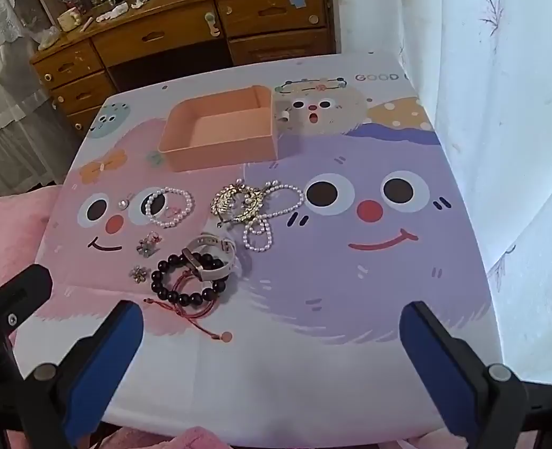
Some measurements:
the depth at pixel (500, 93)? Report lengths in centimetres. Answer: 23.3 cm
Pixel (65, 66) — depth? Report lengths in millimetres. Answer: 979 mm
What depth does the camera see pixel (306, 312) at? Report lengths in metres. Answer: 0.341 m
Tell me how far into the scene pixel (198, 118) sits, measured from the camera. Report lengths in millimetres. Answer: 545 mm
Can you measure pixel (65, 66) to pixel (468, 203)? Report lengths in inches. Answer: 54.5 in
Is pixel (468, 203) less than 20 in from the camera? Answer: yep
